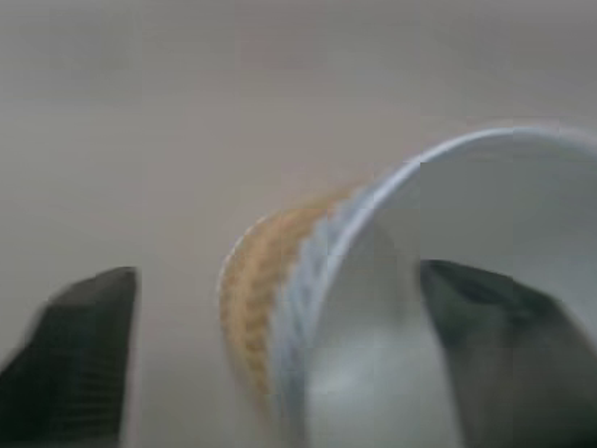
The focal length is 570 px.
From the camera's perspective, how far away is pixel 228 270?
14.6 centimetres

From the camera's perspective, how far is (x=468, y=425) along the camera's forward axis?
8.4 cm

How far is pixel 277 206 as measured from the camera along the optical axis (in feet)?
0.517

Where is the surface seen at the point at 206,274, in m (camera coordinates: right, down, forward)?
(-0.024, 0.013, 0.147)

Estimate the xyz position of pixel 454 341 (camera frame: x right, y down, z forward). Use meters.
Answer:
(0.023, 0.018, 0.088)

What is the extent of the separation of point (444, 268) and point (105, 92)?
0.322ft

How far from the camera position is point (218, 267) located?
14.8 cm

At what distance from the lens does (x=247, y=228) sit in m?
0.154

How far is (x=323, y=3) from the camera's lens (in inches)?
6.63

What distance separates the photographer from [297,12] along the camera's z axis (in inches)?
6.52

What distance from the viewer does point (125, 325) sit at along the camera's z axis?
0.287 ft

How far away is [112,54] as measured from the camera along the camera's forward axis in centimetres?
14.6

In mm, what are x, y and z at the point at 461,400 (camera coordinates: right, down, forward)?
(23, 26, 85)
